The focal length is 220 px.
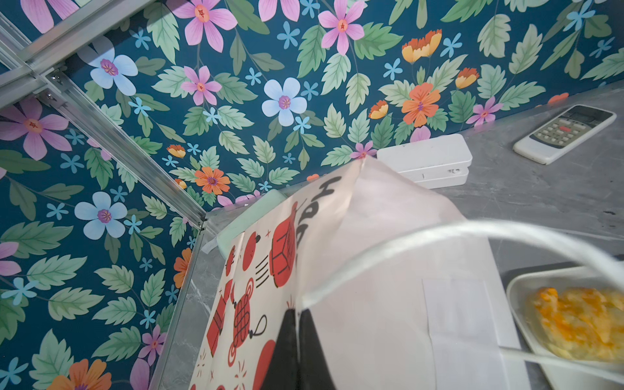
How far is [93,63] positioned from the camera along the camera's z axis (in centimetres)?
36.7

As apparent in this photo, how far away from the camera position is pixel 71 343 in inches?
13.12

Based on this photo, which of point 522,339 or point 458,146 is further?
point 458,146

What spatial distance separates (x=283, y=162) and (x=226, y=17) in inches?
10.59

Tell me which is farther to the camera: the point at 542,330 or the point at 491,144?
the point at 491,144

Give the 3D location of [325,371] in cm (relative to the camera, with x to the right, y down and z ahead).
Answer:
(0.8, 4.8, 6.4)

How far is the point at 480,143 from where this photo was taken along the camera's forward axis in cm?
41.5

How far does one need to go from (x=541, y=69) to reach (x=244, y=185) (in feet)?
2.067

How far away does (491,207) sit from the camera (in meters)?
0.337

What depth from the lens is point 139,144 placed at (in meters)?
0.479

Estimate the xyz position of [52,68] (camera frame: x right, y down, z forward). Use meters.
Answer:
(-0.392, -0.193, 0.345)

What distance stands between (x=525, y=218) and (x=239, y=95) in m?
0.496

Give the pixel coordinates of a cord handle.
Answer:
(439, 232)

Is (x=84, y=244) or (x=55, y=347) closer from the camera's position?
(x=55, y=347)

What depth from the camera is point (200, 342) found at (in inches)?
14.89

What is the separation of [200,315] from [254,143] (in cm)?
33.8

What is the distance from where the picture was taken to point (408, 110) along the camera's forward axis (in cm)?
43.9

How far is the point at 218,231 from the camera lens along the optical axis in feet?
1.721
